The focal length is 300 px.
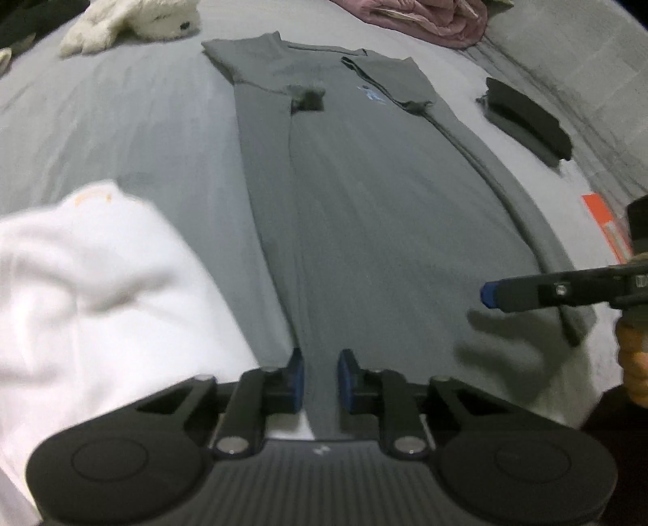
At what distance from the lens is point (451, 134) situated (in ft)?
1.120

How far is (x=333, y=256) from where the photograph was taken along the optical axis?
202 mm

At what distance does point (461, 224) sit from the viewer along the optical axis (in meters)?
0.262

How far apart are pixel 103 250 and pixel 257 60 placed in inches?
12.81

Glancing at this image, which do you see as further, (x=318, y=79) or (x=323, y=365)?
(x=318, y=79)

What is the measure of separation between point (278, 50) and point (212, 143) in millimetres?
249

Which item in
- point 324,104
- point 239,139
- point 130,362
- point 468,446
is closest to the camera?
point 468,446

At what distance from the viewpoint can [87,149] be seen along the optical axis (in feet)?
0.600

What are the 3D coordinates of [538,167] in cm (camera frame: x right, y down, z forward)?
(41.3, -22.7, 43.6)

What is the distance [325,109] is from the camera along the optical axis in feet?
0.954

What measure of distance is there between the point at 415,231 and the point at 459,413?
192mm

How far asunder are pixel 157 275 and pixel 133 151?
0.464 ft

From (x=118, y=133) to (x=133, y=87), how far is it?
100 millimetres

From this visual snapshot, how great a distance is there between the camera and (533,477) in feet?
0.134

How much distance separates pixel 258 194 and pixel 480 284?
0.635ft

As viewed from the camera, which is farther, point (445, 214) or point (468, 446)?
point (445, 214)

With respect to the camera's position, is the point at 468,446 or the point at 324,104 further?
the point at 324,104

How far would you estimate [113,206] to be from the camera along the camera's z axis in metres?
0.127

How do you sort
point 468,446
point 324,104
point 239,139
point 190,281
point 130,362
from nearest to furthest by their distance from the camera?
point 468,446
point 130,362
point 190,281
point 239,139
point 324,104

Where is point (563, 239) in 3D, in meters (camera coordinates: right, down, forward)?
(0.354, -0.068, 0.336)

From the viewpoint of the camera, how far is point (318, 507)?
43 millimetres

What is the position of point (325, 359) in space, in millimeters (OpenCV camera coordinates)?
(2, 42, 168)

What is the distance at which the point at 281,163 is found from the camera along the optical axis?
0.753 ft
